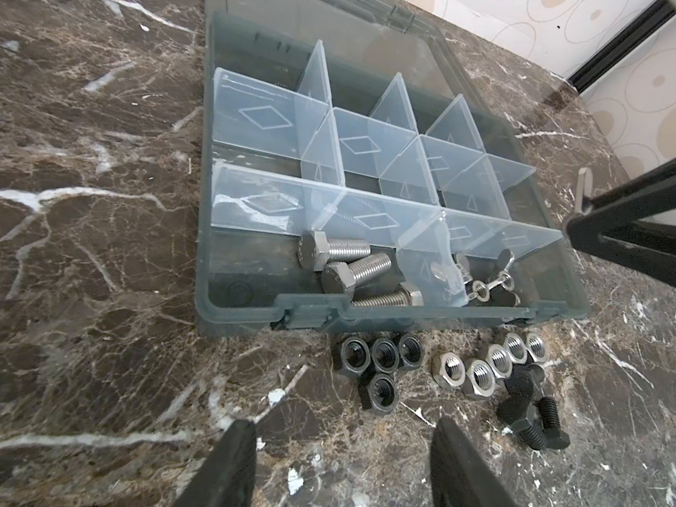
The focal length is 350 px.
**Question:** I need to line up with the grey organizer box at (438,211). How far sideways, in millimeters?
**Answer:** 67 millimeters right

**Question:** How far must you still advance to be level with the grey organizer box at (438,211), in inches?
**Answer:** 6.2 inches

